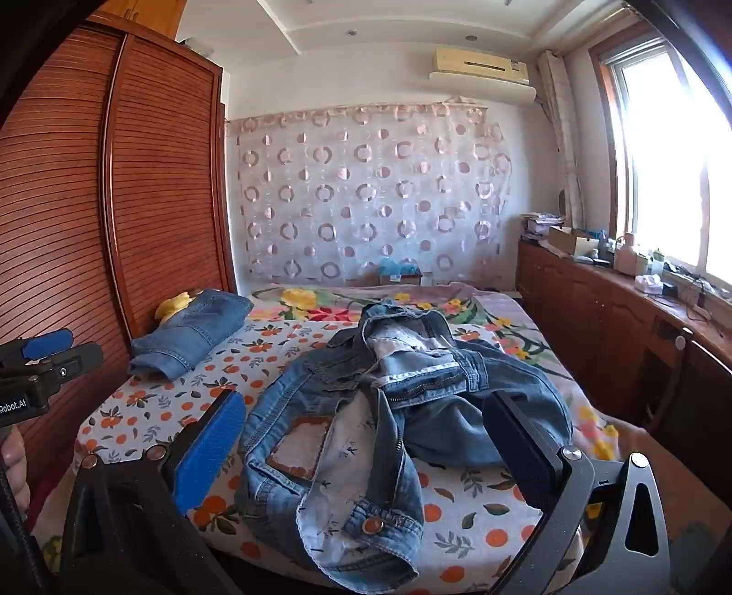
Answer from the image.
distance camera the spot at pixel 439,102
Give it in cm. 177 centimeters, roughly.
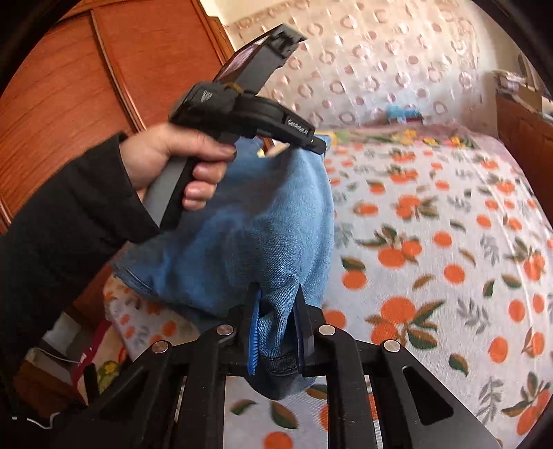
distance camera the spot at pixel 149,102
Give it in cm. 73 centimeters, roughly.
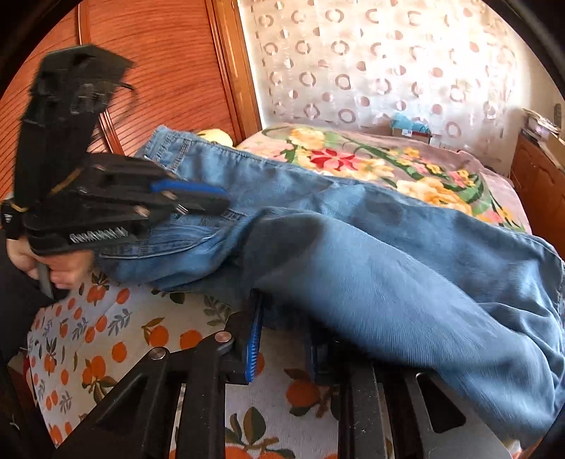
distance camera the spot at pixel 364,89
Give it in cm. 136 centimeters, roughly.
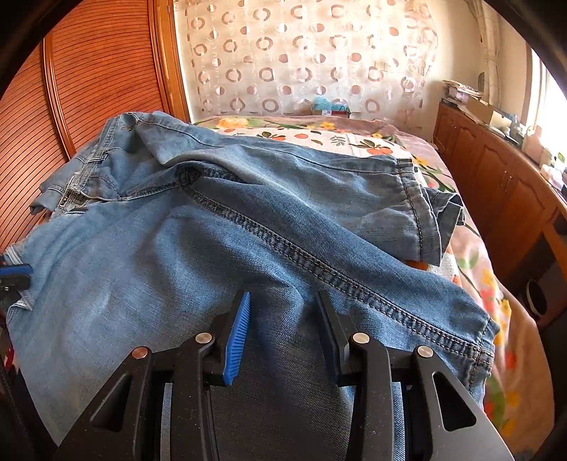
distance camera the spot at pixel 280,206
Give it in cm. 15 centimeters, roughly.
